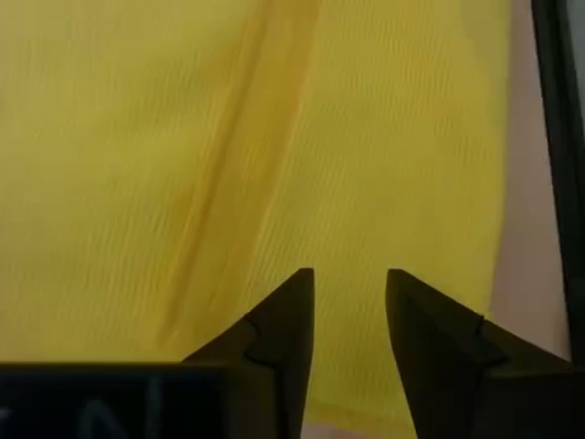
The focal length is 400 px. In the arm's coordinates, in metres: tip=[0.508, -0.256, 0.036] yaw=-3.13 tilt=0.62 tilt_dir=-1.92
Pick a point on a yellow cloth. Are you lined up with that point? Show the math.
Yellow cloth: pixel (189, 146)
Spot straight below the gripper: (332, 296)
Gap right in the image ≈ -0.050 m
Gap up in the image ≈ 0.049 m
Image right, in the arm's axes = (cos(yaw), sin(yaw)) = (cos(-3.13), sin(-3.13)) = (-1.000, -0.012)
Image up, in the arm's axes = (-sin(yaw), cos(yaw)) = (0.012, -1.000)
Move = gap right · image right + gap up · image up = -0.050 · (-1.000, -0.012) + 0.049 · (0.012, -1.000) = (0.051, -0.048) m
Target = tip + move = (0.508, -0.256) + (0.051, -0.048) = (0.559, -0.304) m
Distance to move = √(0.051² + (-0.048)²) = 0.070 m
Lined up (within 0.02 m)? 0.070 ≥ 0.02, so no
